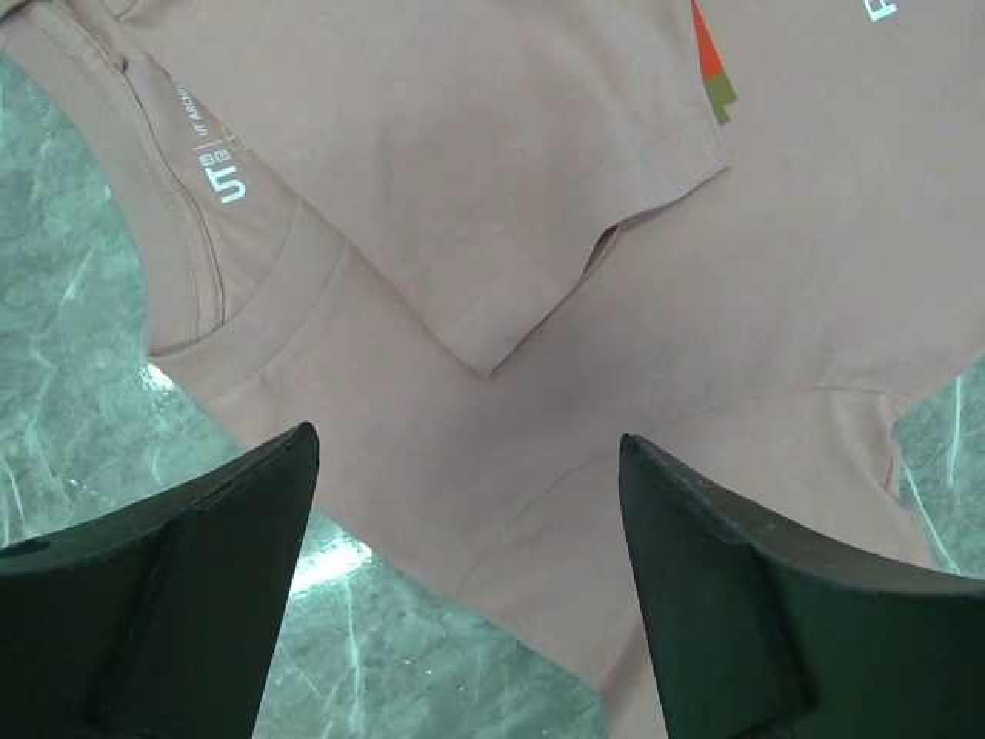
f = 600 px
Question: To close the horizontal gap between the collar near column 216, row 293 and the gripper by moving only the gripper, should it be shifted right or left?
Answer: left

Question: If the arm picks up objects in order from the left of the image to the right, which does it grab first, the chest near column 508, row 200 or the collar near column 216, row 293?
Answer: the collar

